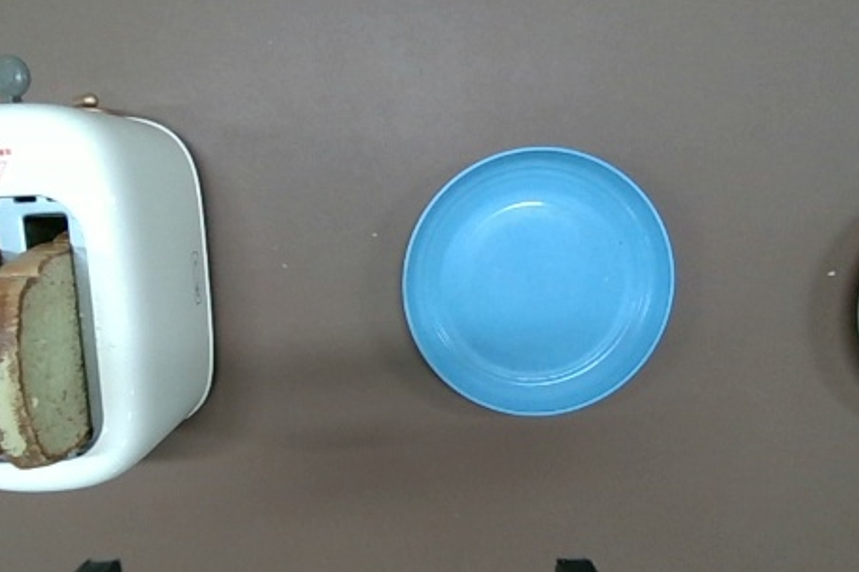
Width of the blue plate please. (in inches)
7.7

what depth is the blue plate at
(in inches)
21.7

